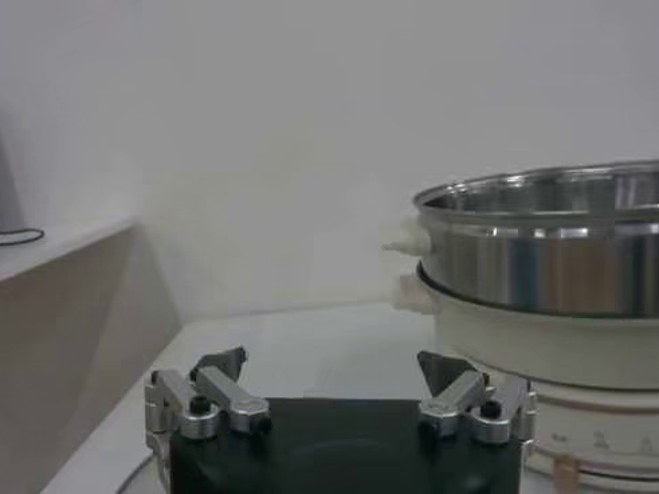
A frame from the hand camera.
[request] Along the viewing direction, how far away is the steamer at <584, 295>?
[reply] Approximately 298mm.
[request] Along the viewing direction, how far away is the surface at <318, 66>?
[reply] Approximately 718mm.
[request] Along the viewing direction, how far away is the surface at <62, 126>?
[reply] Approximately 760mm.
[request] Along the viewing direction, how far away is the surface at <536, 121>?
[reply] Approximately 704mm.
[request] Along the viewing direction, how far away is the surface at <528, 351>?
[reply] Approximately 336mm.
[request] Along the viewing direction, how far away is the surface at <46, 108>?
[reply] Approximately 755mm.
